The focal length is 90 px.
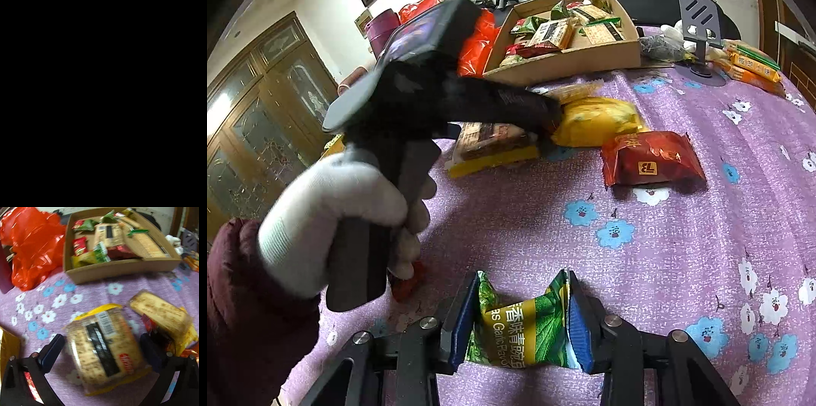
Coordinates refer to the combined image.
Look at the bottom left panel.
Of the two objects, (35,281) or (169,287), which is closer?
(169,287)

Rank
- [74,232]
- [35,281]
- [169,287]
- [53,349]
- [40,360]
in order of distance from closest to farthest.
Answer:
[40,360], [53,349], [169,287], [35,281], [74,232]

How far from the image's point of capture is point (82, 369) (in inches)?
2.87

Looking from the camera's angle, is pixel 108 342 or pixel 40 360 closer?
pixel 40 360

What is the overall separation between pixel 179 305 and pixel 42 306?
22.9 centimetres

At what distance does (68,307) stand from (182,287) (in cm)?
21.7

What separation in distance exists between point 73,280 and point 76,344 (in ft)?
0.30

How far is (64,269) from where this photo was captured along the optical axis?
119 mm

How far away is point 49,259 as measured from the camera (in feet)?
0.48

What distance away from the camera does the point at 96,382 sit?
65 millimetres

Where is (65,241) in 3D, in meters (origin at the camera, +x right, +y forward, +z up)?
(-0.065, 0.138, 0.121)

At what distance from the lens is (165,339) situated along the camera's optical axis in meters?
0.08

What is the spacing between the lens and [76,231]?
0.20 meters

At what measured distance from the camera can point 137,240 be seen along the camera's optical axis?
147mm

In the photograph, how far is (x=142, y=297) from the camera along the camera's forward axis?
0.12 m

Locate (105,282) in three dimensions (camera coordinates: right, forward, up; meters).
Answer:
(0.009, 0.145, 0.038)

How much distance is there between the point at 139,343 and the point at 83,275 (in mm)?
116
